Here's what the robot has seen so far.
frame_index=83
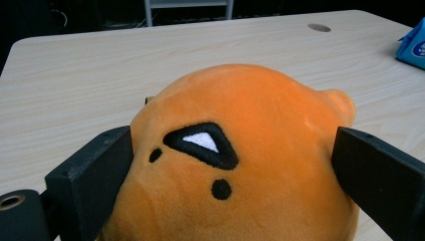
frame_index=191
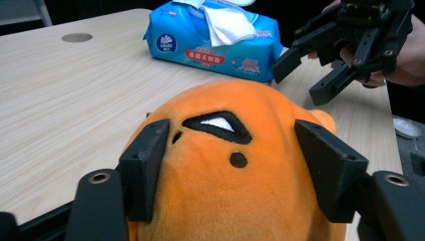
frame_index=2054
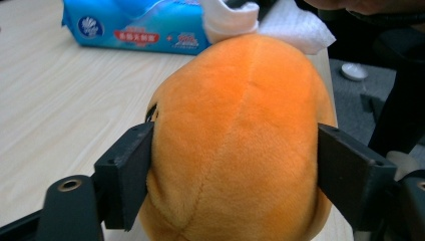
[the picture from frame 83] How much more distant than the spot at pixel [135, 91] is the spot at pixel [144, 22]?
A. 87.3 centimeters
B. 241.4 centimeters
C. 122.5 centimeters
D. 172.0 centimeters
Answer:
D
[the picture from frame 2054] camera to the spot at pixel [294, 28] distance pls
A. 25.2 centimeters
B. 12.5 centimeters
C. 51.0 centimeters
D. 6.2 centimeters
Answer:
B
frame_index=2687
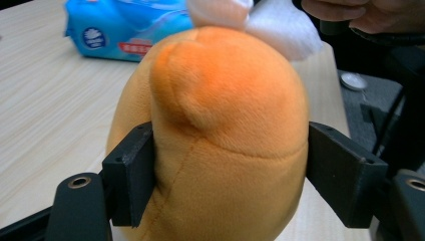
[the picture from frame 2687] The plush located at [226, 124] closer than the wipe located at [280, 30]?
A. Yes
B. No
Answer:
A
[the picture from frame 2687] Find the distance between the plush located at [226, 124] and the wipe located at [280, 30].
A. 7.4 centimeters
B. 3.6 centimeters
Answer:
A
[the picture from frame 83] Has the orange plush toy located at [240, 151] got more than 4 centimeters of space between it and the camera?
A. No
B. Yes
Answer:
B
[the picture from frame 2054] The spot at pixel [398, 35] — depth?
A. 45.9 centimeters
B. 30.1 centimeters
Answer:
B
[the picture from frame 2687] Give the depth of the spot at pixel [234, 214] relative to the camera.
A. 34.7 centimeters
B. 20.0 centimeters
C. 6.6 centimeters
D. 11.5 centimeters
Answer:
C
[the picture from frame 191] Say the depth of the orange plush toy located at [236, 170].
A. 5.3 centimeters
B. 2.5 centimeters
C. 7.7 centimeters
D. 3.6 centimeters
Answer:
C
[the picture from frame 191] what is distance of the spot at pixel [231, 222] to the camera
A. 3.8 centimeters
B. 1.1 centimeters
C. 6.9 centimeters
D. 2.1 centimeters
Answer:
C
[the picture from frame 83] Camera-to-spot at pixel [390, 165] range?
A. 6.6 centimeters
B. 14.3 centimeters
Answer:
A
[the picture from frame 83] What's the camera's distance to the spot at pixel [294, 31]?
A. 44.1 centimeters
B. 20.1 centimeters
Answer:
A
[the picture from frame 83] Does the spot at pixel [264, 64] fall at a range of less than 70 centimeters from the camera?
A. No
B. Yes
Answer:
B
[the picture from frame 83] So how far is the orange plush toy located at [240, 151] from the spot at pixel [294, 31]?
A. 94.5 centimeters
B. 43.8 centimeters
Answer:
B
